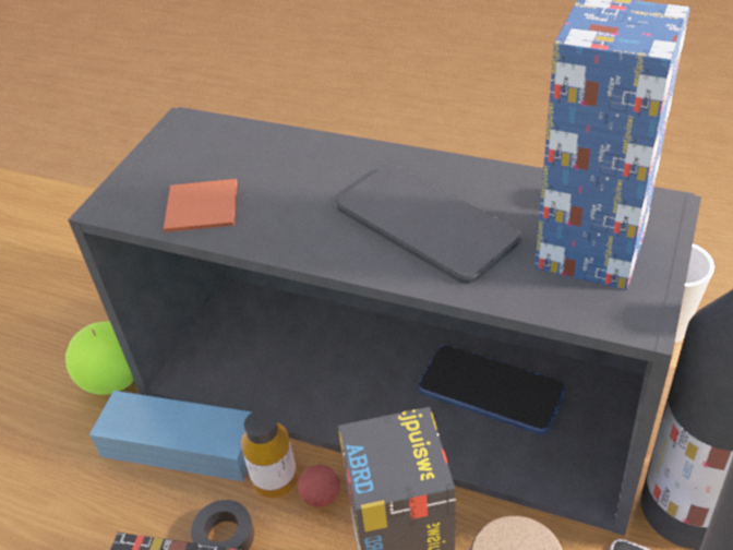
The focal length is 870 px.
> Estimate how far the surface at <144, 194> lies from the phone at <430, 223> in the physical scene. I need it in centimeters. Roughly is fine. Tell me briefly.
The real-world distance between the phone at <430, 223> and the surface at <144, 194> is approximately 27 cm.
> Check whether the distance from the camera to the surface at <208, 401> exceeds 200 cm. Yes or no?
no
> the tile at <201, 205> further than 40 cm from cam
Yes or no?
yes
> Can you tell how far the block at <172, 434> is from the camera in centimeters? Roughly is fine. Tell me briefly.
Looking through the camera, the block at <172, 434> is about 87 cm away.
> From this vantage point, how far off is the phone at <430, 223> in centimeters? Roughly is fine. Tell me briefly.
The camera is separated from the phone at <430, 223> by 73 cm.
